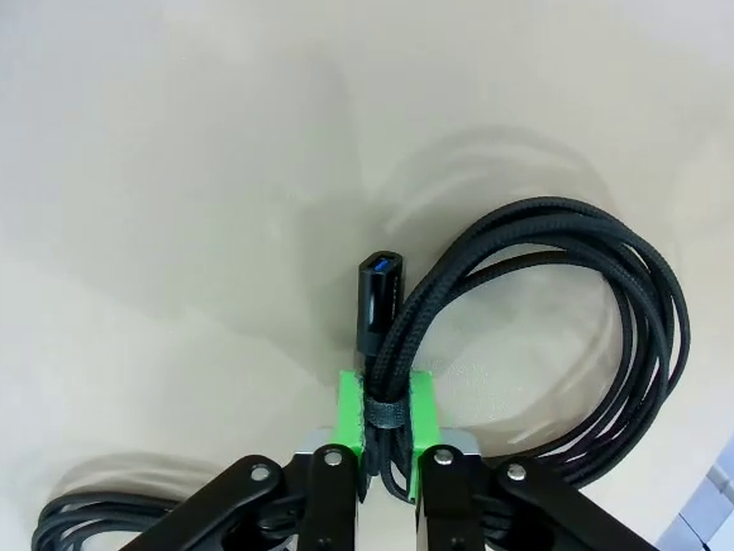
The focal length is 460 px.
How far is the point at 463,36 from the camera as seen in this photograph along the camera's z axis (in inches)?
4.98

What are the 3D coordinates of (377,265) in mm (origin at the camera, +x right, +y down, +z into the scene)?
(3, -3, 140)

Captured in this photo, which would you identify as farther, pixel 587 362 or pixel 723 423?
pixel 723 423

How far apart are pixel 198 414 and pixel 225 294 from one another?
51mm

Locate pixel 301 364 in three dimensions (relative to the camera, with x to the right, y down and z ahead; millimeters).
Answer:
(-23, 31, 157)

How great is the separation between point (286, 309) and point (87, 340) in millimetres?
75

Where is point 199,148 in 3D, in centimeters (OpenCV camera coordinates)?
(-5.0, -3.8, 12.8)

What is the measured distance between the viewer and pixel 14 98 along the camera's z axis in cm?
11.0

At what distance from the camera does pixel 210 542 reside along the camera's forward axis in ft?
0.262

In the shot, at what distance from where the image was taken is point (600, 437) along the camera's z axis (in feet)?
0.595

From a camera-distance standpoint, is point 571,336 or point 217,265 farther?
point 571,336

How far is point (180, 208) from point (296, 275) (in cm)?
4.3

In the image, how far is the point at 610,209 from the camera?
0.154m

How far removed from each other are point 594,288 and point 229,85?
0.148 metres

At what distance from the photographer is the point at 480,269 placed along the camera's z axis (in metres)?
0.152

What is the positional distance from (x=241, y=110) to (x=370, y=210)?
0.050m

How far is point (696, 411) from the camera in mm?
205

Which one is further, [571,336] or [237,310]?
[571,336]

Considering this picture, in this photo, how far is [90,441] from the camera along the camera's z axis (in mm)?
156

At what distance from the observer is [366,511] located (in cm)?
18.8

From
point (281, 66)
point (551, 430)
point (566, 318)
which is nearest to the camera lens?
point (281, 66)

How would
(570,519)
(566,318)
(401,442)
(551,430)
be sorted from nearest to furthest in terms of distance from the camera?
(570,519) → (401,442) → (566,318) → (551,430)
